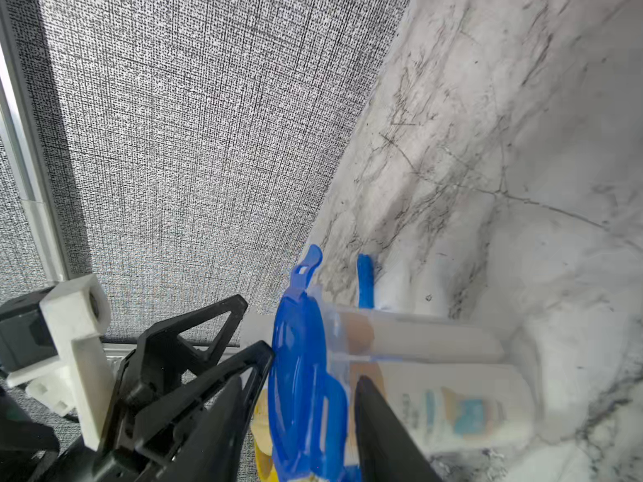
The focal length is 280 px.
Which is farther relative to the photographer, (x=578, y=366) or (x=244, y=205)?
(x=244, y=205)

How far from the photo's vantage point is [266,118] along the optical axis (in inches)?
16.66

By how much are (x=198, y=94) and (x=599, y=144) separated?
427mm

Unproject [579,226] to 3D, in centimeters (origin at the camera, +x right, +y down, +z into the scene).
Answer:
(14.9, -0.8, 17.4)

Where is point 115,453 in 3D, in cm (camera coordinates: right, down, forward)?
(-11.1, 10.7, 14.3)

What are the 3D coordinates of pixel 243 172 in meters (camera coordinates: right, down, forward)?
(-0.139, -0.113, 0.480)

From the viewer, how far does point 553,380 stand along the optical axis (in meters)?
0.18

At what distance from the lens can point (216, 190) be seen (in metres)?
0.49

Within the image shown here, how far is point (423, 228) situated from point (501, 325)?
111mm

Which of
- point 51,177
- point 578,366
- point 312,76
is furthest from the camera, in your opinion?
point 51,177

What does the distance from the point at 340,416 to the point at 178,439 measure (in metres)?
0.11

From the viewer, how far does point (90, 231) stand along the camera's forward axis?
1.619 feet

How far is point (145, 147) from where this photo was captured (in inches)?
16.59

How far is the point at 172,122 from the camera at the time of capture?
40.7cm

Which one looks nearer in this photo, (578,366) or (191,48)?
(578,366)

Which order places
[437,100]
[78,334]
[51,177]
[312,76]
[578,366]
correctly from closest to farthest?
[78,334] → [578,366] → [437,100] → [312,76] → [51,177]

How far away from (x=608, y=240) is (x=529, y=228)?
4.0 centimetres

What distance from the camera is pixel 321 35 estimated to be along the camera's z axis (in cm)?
36.0

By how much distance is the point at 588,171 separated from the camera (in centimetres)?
17.3

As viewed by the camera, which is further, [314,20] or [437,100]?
[314,20]

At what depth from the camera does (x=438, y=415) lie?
0.473 feet

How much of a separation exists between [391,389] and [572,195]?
154 millimetres

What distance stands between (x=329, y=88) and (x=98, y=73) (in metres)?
0.32
